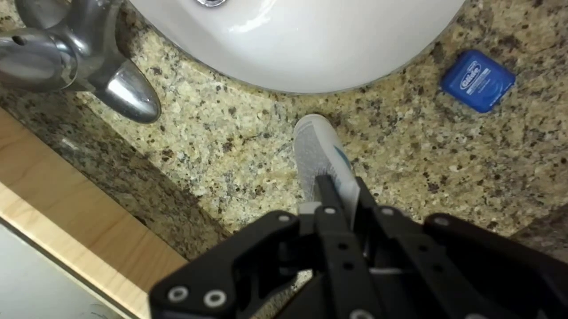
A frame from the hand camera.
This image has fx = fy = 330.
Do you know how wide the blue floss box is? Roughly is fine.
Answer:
Roughly 2 inches.
